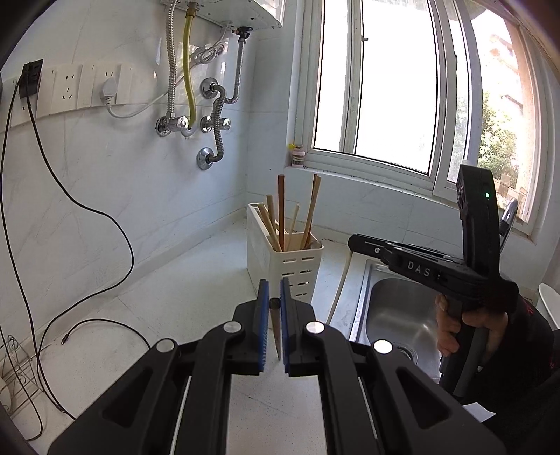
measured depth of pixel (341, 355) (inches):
2
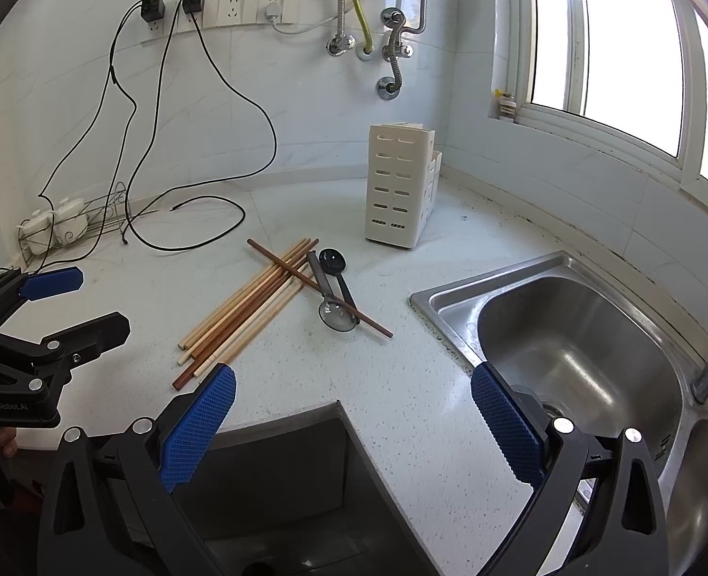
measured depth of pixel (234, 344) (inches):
10
